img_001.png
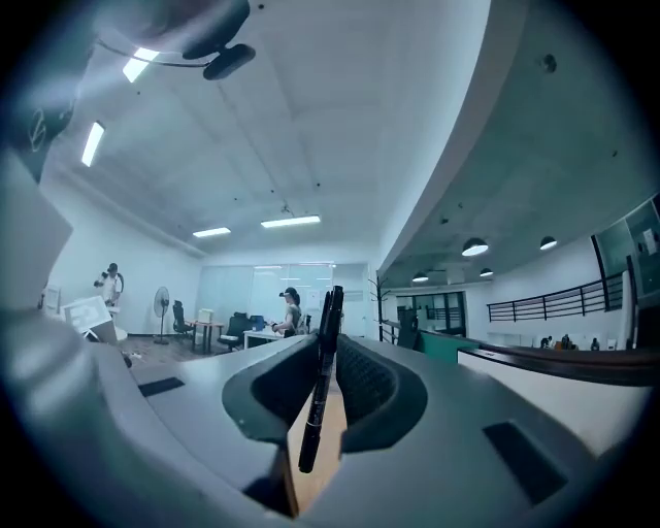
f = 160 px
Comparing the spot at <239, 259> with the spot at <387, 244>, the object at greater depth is the spot at <239, 259>.
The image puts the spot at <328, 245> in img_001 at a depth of 3.91 m.
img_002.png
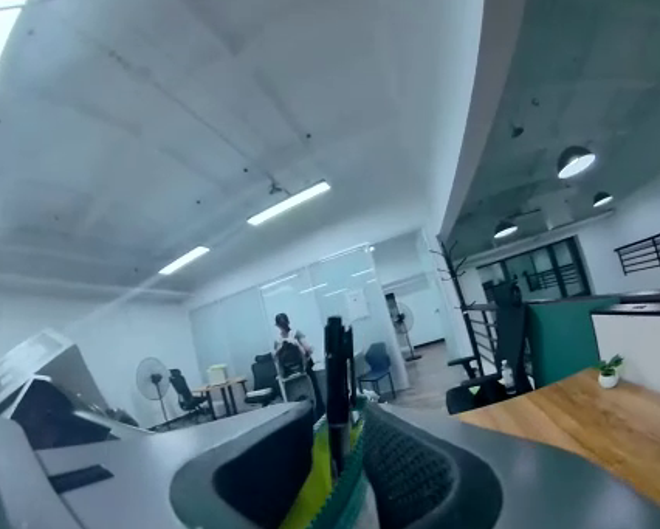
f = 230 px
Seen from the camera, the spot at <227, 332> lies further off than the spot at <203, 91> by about 2.27 m.
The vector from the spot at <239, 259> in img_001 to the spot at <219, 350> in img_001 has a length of 2.51 m.
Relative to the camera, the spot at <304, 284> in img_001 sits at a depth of 3.76 m.
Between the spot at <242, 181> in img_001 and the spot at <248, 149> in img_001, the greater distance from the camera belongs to the spot at <242, 181> in img_001.
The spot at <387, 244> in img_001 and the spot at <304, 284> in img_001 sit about 2.14 m from each other.
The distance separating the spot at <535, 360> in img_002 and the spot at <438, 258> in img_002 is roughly 2.35 m.
